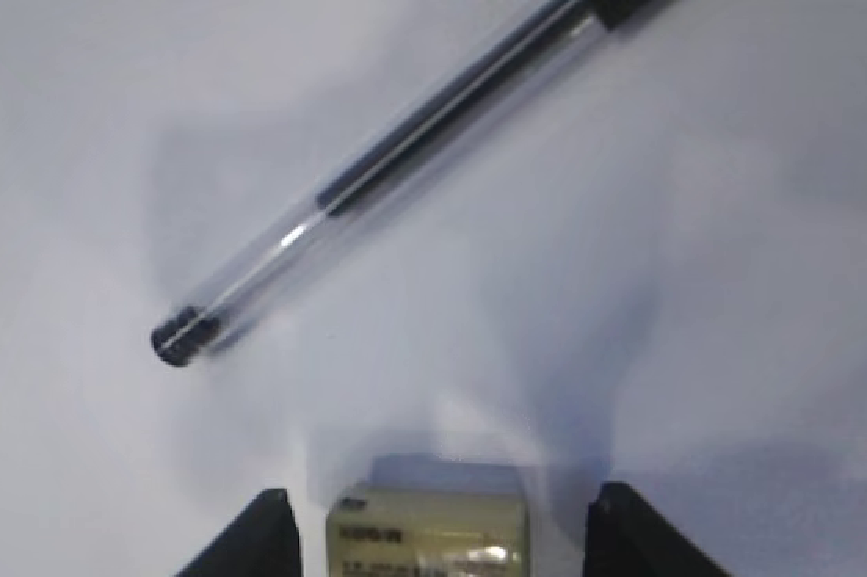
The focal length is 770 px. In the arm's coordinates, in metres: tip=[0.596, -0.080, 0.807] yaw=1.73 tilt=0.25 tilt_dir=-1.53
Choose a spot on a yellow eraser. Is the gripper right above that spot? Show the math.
Yellow eraser: pixel (433, 566)
Where the gripper would land: (436, 508)
Error right in the picture ≈ 0.000 m
Error up in the picture ≈ -0.008 m
Picture right, in the arm's axes = (cos(yaw), sin(yaw)) = (cos(1.73), sin(1.73)) = (-0.159, 0.987)
Picture up, in the arm's axes = (-sin(yaw), cos(yaw)) = (-0.987, -0.159)
Move = error right × picture right + error up × picture up = 0.000 × (-0.159, 0.987) + (-0.008) × (-0.987, -0.159) = (0.008, 0.001) m
Goal = tip + move = (0.596, -0.080) + (0.008, 0.001) = (0.604, -0.079) m
Distance to move = √(0.008² + 0.001²) = 0.008 m
Lined up (within 0.02 m)? 0.008 < 0.02, so yes
